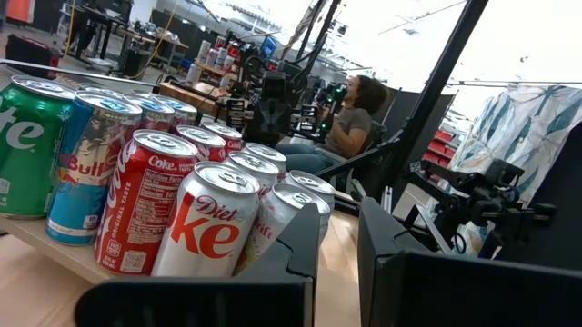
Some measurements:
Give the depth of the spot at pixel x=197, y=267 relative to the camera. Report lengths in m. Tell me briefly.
Roughly 0.223 meters from the viewpoint.
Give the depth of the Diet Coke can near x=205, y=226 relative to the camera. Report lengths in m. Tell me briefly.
Roughly 0.215 meters from the viewpoint.
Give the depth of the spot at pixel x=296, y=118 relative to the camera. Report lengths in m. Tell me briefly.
Roughly 0.619 meters from the viewpoint.
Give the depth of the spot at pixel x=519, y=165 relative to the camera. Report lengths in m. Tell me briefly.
Roughly 2.061 meters from the viewpoint.
